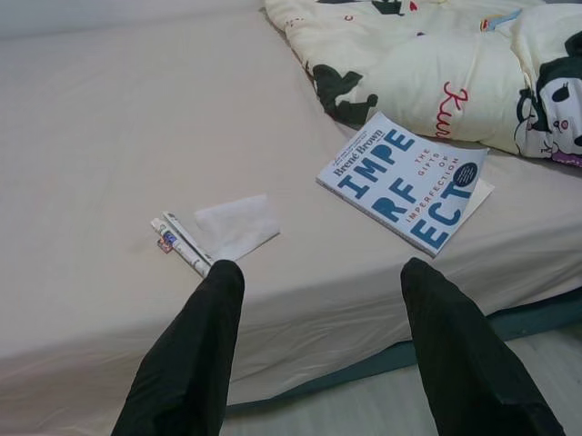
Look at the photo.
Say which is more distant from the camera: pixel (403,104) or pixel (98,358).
Pixel (403,104)
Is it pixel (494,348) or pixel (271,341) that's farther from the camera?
Pixel (271,341)
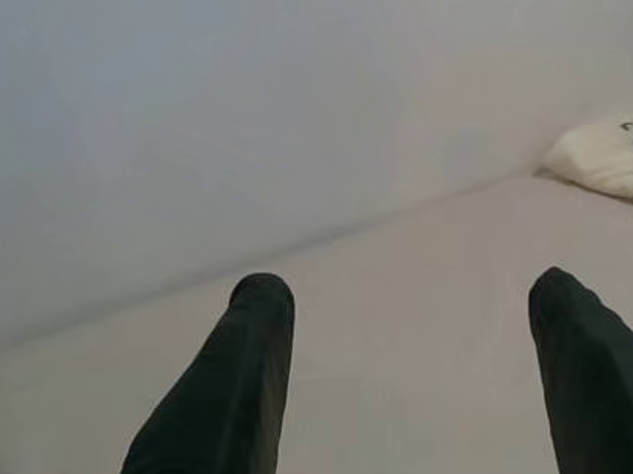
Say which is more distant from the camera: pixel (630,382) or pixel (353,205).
Pixel (353,205)
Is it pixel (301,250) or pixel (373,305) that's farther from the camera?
Pixel (301,250)
